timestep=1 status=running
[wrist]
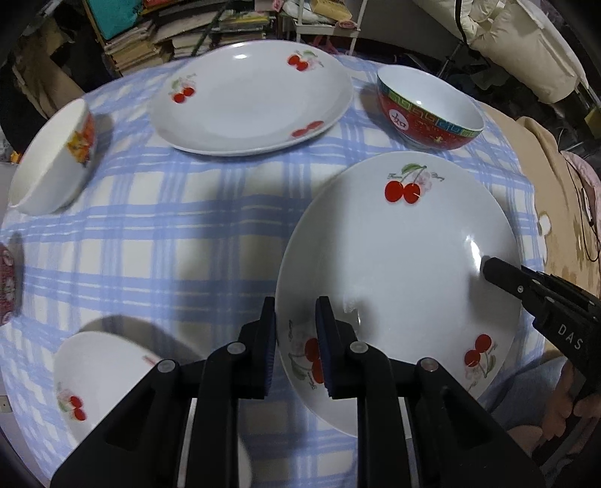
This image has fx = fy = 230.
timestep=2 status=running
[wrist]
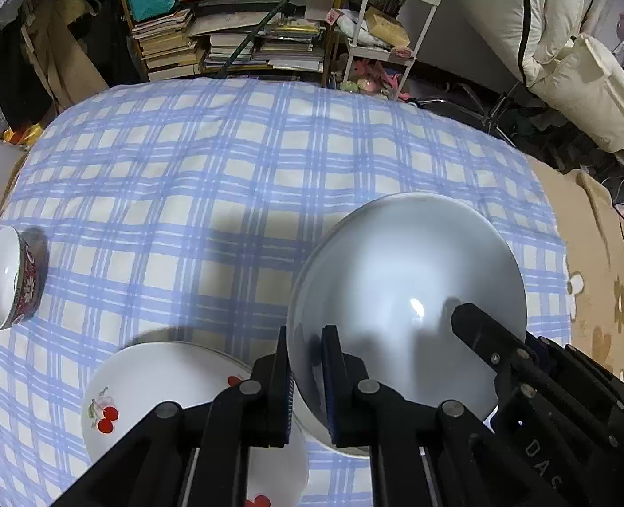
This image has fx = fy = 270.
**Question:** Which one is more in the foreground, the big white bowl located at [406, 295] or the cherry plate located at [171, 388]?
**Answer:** the big white bowl

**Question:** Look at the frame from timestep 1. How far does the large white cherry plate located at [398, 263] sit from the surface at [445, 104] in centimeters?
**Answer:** 20 centimeters

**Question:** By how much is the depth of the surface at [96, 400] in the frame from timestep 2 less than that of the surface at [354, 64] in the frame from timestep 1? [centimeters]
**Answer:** 8 centimeters

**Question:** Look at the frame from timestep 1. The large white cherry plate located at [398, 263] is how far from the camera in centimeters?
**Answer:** 15 centimeters

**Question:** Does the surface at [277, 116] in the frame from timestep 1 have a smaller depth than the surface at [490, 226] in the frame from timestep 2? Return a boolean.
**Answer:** false

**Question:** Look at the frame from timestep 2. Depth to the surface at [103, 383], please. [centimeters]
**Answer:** 15 centimeters

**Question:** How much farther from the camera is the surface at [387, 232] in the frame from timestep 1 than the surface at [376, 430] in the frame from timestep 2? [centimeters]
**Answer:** 9 centimeters

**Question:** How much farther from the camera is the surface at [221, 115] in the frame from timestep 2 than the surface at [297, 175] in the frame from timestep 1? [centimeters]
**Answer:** 11 centimeters

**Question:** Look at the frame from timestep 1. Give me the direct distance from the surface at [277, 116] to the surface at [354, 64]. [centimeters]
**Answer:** 16 centimeters

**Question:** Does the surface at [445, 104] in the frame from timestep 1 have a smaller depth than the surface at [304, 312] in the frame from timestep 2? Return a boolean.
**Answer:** false

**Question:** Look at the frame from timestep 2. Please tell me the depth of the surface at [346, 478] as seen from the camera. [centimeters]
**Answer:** 18 centimeters

